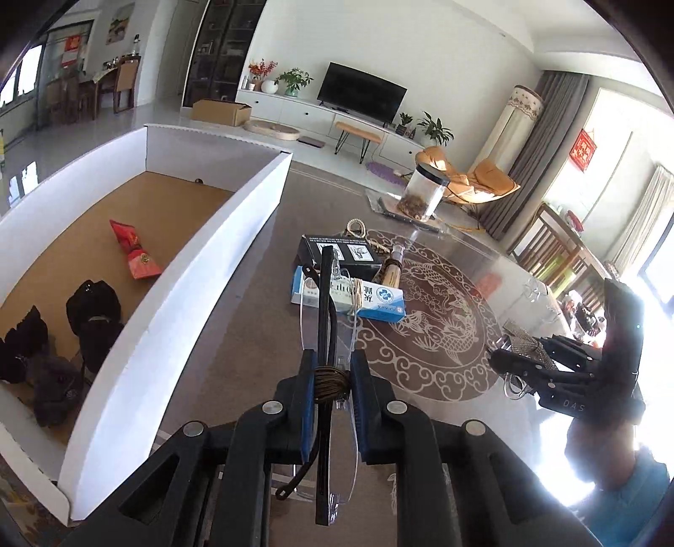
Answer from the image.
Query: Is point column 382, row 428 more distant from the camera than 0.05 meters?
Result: yes
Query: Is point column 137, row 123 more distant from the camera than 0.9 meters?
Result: yes
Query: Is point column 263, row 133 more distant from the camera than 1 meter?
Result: yes
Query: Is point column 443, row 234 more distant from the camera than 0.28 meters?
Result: yes
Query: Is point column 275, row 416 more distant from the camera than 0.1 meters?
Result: no
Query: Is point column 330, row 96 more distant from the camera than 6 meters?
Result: no
